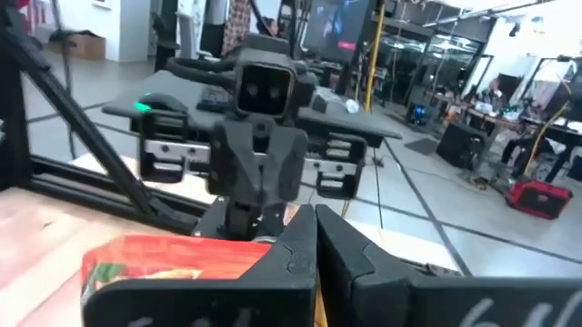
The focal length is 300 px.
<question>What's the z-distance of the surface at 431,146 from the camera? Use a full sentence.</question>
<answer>The picture puts the surface at 431,146 at a depth of 4.78 m.</answer>
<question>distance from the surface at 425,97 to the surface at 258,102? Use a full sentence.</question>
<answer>The surface at 425,97 and the surface at 258,102 are 5.44 m apart.</answer>
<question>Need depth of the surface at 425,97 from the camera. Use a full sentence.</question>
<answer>The surface at 425,97 lies at roughly 5.04 m from the camera.</answer>
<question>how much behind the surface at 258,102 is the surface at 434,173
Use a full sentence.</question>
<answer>The depth of the surface at 434,173 exceeds that of the surface at 258,102 by 3.39 m.</answer>
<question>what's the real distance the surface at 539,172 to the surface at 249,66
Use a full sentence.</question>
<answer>From the surface at 539,172 to the surface at 249,66 it is 4.40 m.</answer>
